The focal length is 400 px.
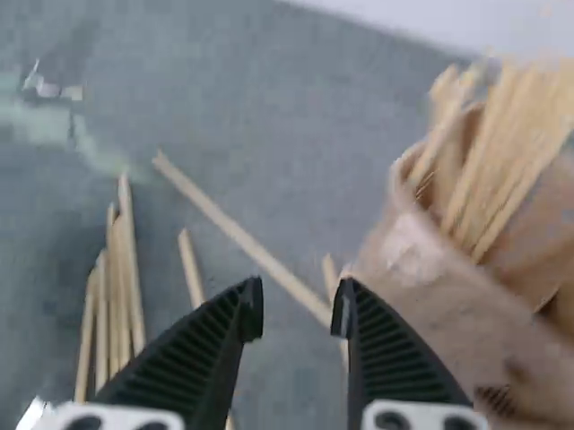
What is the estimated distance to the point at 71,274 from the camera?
0.957 feet

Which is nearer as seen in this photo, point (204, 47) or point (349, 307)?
point (349, 307)

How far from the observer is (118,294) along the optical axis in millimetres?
284

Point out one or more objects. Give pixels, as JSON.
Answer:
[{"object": "basket", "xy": [448, 287]}]

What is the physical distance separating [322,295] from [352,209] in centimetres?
7.5

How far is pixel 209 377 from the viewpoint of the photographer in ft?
0.281

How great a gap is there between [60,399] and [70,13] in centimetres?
35.3

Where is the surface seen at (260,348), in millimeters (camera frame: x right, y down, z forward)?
(-24, 91, 278)

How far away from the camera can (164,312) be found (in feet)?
0.931

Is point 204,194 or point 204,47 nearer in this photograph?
point 204,194

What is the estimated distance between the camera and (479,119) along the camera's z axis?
0.167 metres

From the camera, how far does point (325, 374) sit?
0.273 m

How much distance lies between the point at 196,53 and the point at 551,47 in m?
0.334

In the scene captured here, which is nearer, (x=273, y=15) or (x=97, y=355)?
(x=97, y=355)

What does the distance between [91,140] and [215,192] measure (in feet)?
0.379

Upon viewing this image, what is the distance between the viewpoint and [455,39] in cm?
41.1

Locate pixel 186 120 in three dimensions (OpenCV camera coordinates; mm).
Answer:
(-95, -83, 352)

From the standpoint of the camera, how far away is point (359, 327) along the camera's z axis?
0.103 meters
